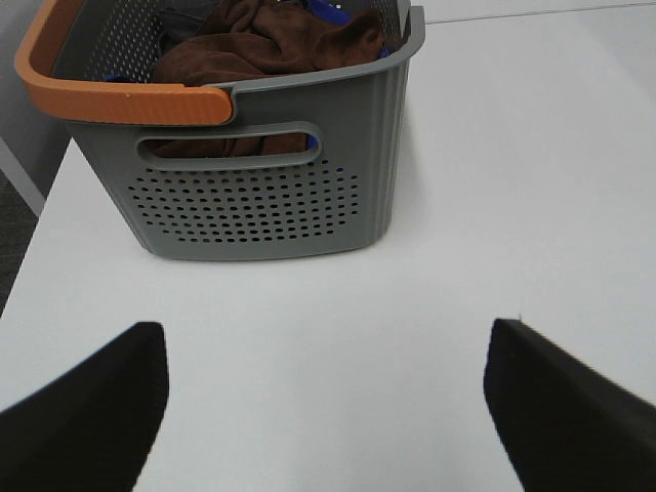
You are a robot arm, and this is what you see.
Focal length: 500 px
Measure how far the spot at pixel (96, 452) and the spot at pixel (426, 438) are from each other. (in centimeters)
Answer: 29.9
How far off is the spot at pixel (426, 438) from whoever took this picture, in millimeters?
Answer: 345
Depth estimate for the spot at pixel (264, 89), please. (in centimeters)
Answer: 29.9
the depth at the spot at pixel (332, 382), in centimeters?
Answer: 37.3
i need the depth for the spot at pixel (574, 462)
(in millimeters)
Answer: 85
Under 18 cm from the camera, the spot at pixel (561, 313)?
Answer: No
